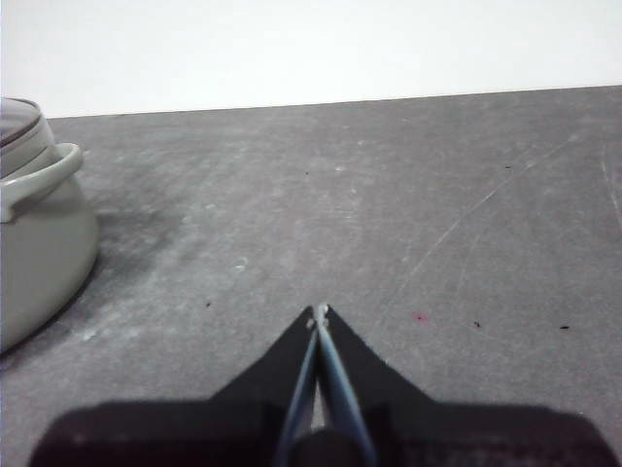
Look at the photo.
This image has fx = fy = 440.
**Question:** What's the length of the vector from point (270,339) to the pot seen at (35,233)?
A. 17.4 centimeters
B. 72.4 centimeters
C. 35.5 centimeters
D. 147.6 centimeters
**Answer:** A

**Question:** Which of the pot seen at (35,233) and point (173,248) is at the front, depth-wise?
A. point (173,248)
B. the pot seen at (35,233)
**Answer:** B

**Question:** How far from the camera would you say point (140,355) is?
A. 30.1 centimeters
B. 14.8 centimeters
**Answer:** A

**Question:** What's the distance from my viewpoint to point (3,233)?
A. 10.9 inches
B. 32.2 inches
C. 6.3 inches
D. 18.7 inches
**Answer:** A

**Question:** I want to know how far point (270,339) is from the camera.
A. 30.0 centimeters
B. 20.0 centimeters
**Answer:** A

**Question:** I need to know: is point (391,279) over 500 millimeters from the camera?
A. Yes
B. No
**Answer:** B

